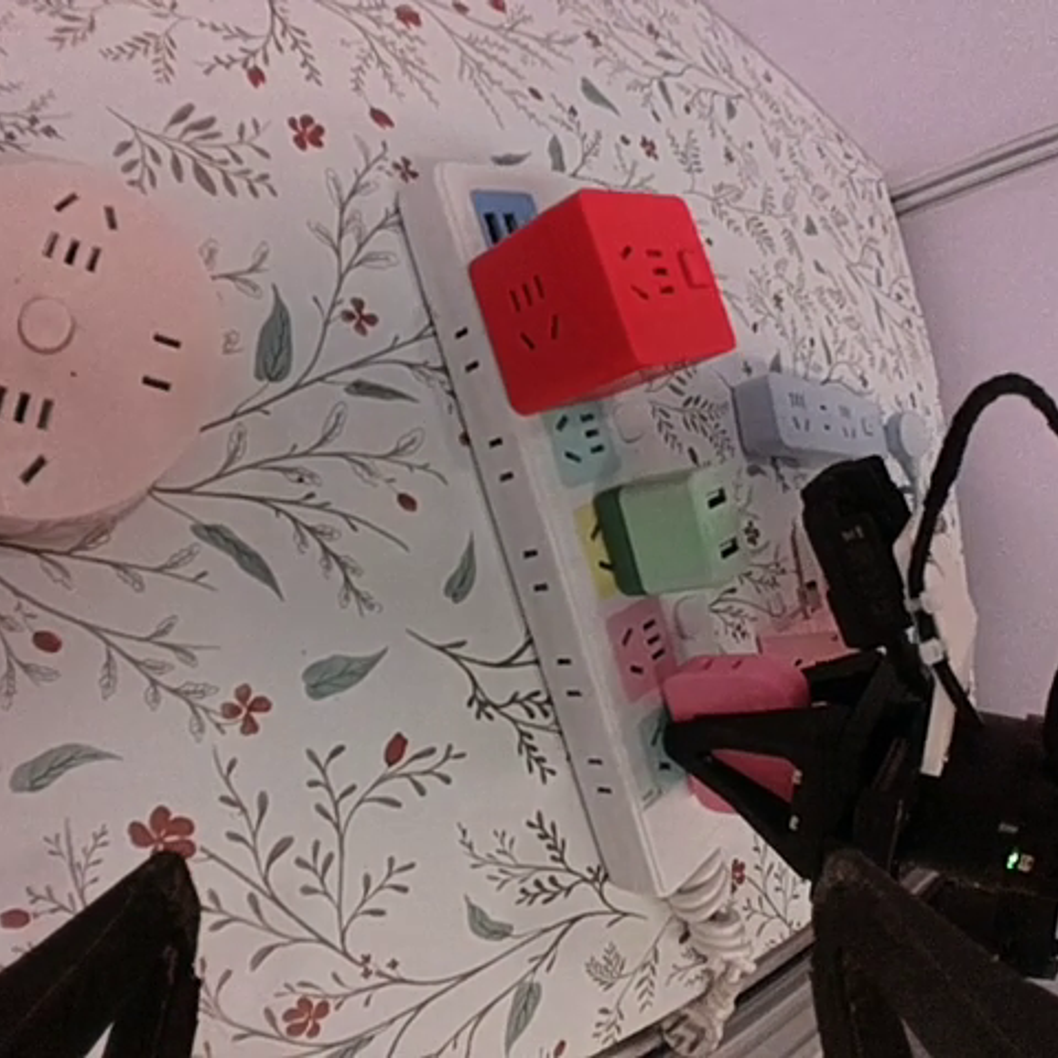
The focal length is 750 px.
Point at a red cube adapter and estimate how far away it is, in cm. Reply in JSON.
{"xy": [602, 298], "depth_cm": 22.7}
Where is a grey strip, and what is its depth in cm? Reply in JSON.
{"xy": [1019, 155], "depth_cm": 66.9}
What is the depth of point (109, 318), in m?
0.173
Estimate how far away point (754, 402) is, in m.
0.400
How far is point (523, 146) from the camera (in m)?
0.335
